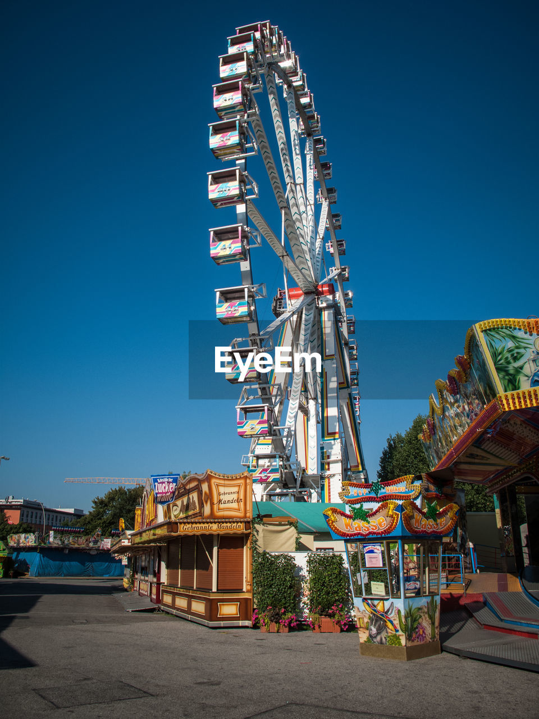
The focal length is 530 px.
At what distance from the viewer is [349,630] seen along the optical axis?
42.2ft

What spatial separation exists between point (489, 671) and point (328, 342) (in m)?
23.5

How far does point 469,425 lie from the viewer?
39.8 ft

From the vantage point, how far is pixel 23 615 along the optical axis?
15805mm

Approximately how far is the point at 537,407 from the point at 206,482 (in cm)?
840

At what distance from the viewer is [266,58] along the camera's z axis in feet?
77.0

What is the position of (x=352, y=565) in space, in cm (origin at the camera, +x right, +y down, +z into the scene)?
(176, 438, 1138)

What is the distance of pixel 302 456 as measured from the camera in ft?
106

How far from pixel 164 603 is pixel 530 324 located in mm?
14704

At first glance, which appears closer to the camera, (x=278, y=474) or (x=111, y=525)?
(x=278, y=474)

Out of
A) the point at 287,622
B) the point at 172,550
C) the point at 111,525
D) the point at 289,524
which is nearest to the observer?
the point at 287,622

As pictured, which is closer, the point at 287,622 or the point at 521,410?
the point at 521,410

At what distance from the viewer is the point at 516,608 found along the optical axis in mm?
11391

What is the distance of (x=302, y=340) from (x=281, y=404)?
3.53 metres

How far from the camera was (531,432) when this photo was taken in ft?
39.5

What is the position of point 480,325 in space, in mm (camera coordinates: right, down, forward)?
(3759, -606, 9531)

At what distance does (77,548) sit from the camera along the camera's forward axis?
5222 cm

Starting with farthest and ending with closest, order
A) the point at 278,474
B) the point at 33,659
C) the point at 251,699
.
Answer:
the point at 278,474 > the point at 33,659 > the point at 251,699

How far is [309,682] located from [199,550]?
7.98 m

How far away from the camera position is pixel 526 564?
18422 millimetres

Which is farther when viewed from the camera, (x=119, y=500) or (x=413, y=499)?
(x=119, y=500)

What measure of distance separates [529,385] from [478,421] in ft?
6.83

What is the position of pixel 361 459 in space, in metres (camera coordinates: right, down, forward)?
(5.58, 6.09, 32.50)
